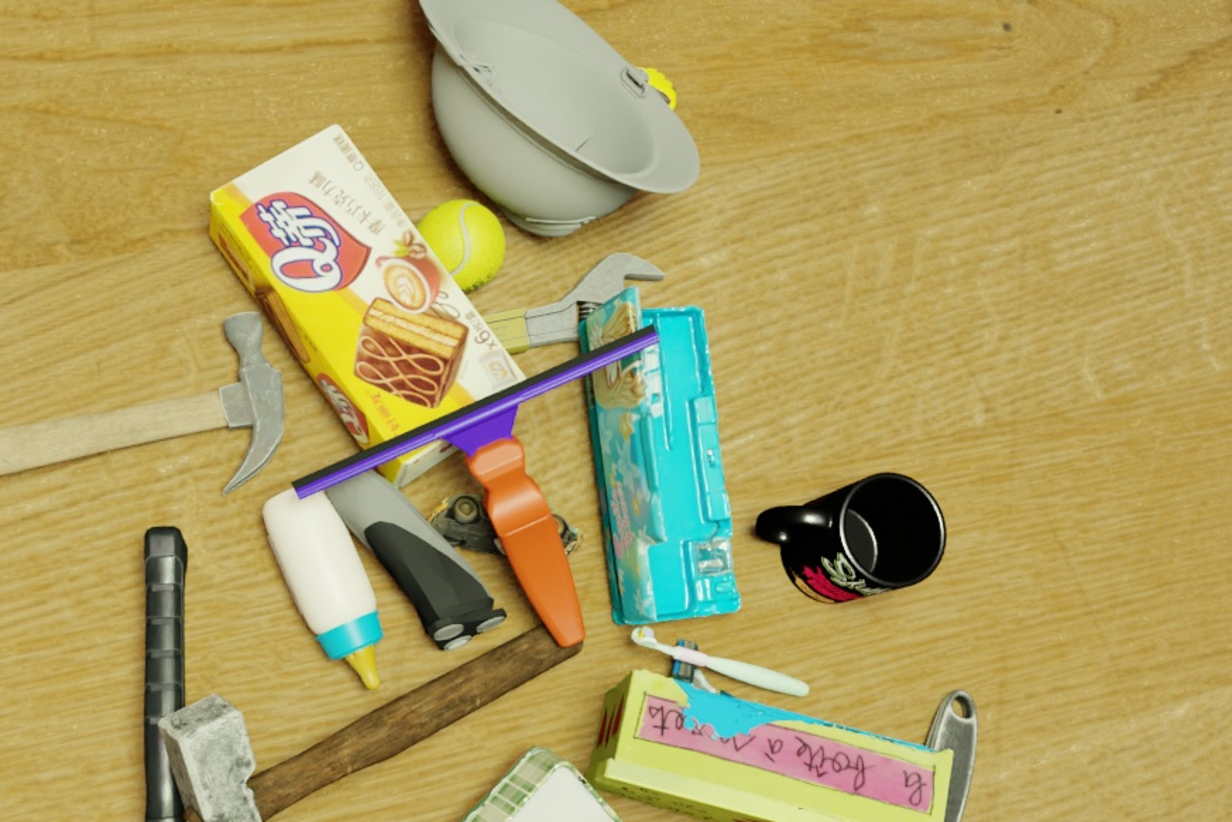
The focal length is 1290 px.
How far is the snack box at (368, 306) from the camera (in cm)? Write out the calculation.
Opposite edges: (263, 162), (443, 416)
True size ≈ 21.5 cm
Apparent size = √((443 − 263)² + (416 − 162)²) = 311 px
Depth = focal length × true size ÷ apparent size = 1290 × 21.5 ÷ 311 = 89.2 cm
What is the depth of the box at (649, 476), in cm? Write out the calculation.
Opposite edges: (634, 286), (677, 619)
True size ≈ 23.4 cm
Apparent size = √((677 − 634)² + (619 − 286)²) = 336 px
Depth = focal length × true size ÷ apparent size = 1290 × 23.4 ÷ 336 = 89.8 cm
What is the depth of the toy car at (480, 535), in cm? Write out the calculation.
Opposite edges: (435, 513), (577, 548)
True size ≈ 10.4 cm
Apparent size = √((577 − 435)² + (548 − 513)²) = 146 px
Depth = focal length × true size ÷ apparent size = 1290 × 10.4 ÷ 146 = 91.9 cm
